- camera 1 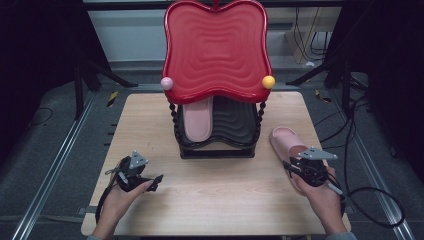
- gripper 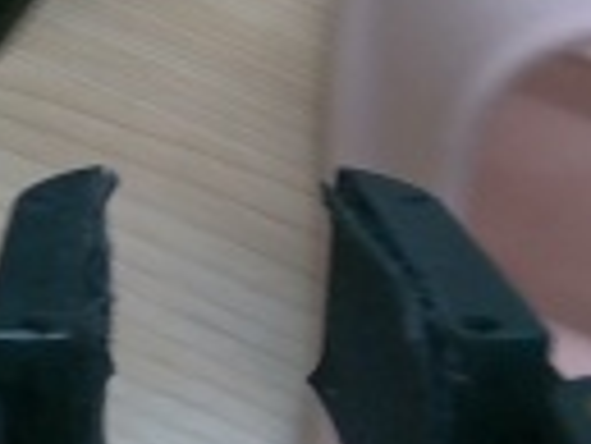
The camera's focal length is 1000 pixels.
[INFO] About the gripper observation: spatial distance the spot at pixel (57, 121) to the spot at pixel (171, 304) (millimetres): 51
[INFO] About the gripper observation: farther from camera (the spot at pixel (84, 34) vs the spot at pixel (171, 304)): spot at pixel (84, 34)
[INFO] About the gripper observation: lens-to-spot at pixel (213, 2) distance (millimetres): 241
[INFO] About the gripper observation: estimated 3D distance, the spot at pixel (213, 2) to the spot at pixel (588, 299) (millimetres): 108
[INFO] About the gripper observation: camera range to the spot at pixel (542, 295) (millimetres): 211
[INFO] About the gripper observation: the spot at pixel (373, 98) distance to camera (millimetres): 215
